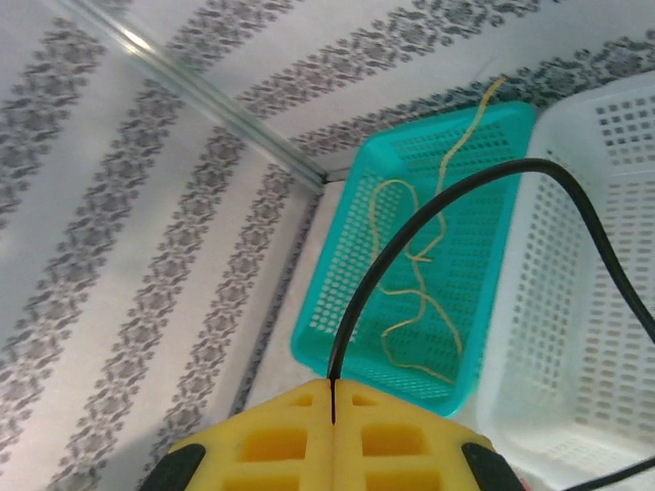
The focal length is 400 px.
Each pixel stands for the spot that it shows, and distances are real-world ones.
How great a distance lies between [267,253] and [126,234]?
10.80 inches

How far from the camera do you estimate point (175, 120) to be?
0.694 meters

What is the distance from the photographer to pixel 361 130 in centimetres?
68.9

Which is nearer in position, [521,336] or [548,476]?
[548,476]

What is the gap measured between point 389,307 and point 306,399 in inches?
20.04

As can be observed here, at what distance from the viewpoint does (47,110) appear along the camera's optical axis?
57.3cm

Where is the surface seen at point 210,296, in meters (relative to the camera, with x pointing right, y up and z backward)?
(-0.220, -0.087, -0.753)

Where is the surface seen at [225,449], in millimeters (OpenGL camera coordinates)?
(-16, -31, -62)

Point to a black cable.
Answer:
[430,215]

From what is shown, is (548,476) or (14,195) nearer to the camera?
(548,476)

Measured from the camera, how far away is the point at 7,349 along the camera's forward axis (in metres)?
0.557

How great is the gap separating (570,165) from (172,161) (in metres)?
0.596

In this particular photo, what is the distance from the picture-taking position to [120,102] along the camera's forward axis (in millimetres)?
634

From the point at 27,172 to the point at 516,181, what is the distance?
0.634 metres

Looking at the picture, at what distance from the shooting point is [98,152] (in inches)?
24.36

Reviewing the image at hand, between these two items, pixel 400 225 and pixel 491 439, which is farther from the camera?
pixel 400 225

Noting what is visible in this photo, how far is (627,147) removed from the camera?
405mm

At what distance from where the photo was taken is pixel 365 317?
1.950 feet
